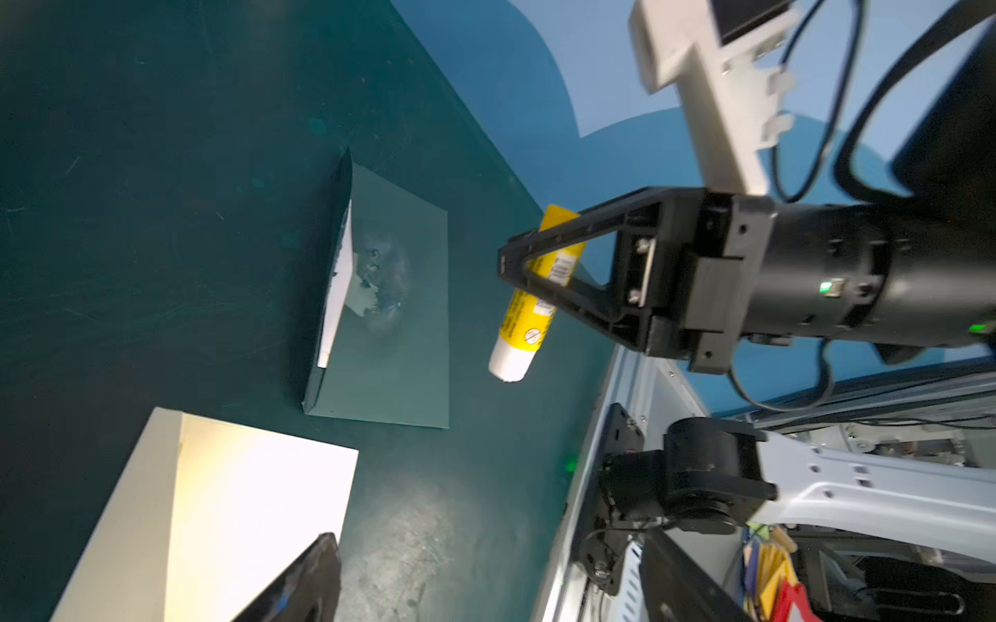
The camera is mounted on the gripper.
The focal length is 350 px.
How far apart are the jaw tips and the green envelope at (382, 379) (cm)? approx. 18.8 centimetres
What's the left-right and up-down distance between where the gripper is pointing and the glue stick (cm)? 2.1 centimetres to the right; 1.1 centimetres up
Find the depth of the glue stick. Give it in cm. approx. 18.8 centimetres
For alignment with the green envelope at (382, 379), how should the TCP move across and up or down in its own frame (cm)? 8.3 centimetres to the left; 6.1 centimetres down
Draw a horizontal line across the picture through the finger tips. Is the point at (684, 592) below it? yes
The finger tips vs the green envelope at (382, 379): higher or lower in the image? lower
